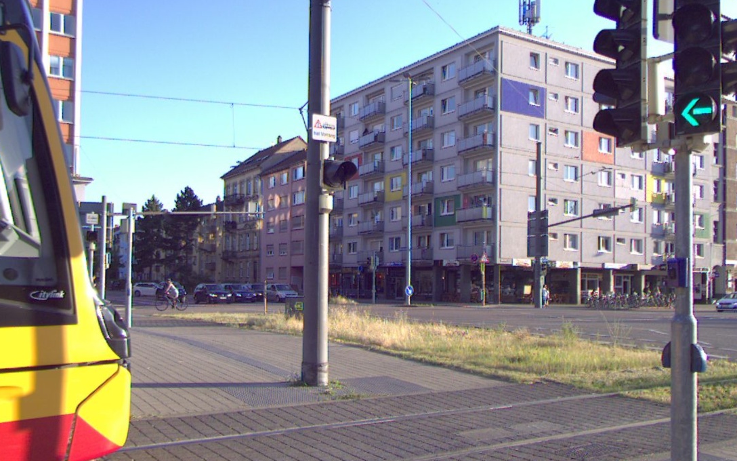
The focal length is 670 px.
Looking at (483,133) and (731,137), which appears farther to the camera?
(731,137)

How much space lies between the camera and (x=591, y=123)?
15.9 feet

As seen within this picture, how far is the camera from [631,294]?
55.0 meters

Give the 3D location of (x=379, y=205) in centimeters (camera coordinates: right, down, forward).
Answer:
(101, -233, 6714)

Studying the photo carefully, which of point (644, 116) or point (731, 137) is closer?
point (644, 116)

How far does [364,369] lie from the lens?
9.84 meters

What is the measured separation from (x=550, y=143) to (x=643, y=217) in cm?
1355

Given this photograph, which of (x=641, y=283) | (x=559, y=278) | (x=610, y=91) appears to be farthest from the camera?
(x=559, y=278)

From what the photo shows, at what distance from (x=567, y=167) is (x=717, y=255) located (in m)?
22.6

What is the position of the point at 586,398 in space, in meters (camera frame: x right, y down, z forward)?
(2.71, 2.02, 8.45)

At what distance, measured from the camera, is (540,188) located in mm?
56175

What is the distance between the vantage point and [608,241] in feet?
200

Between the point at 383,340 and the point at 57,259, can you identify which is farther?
the point at 383,340

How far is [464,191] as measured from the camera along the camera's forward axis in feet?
184

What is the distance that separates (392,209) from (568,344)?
51.6 m

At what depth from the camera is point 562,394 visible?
8776mm

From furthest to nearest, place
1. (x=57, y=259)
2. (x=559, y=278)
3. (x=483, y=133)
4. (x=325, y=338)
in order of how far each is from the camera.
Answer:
(x=559, y=278)
(x=483, y=133)
(x=325, y=338)
(x=57, y=259)

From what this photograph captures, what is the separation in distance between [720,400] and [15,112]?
854 centimetres

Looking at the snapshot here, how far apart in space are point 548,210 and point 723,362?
45.2 metres

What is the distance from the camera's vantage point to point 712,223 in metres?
71.2

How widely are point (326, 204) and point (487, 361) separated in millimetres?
62070

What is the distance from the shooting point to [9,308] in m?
3.61

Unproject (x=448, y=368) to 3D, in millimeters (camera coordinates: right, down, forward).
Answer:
(1249, 2081, 10468)
